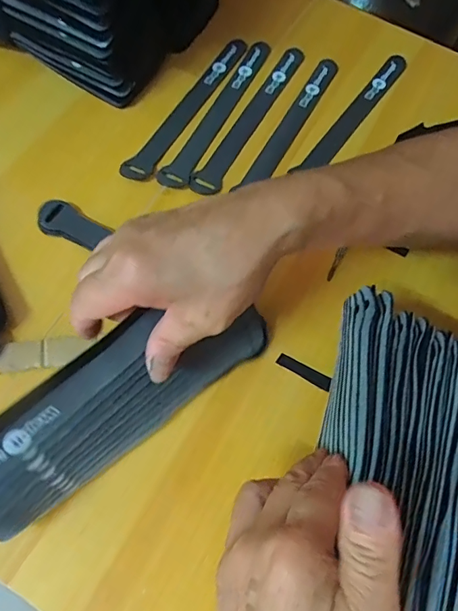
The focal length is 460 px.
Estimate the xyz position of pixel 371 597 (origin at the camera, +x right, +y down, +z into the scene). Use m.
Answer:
(0.051, 0.104, 0.165)

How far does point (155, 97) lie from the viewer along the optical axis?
0.43 metres

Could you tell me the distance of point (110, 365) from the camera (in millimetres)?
248

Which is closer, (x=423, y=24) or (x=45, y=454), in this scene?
(x=45, y=454)

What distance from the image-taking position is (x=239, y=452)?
31.4 cm

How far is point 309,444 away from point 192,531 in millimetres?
95

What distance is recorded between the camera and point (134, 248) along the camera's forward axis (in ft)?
0.70

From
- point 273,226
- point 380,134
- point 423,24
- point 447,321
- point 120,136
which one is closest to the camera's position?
point 273,226

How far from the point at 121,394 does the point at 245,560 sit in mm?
113

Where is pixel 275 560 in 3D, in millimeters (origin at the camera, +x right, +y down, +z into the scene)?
(18, 100, 181)

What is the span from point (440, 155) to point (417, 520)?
0.20 m

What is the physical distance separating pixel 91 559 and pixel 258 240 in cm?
21.8

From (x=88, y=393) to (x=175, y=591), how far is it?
0.14 m

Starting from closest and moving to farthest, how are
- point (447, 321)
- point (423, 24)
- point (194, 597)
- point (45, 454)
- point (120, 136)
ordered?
1. point (45, 454)
2. point (194, 597)
3. point (447, 321)
4. point (120, 136)
5. point (423, 24)

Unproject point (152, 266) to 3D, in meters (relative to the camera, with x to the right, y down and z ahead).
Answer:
(-0.035, -0.018, 0.210)

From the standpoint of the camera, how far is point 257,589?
0.596ft

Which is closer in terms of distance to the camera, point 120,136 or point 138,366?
point 138,366

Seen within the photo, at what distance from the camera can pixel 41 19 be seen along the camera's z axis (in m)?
0.37

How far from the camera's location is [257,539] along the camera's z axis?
194 millimetres

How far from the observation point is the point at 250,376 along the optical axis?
1.076ft

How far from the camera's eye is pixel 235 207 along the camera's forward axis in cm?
22.5

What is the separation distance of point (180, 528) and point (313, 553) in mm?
143

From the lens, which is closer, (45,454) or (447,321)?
(45,454)
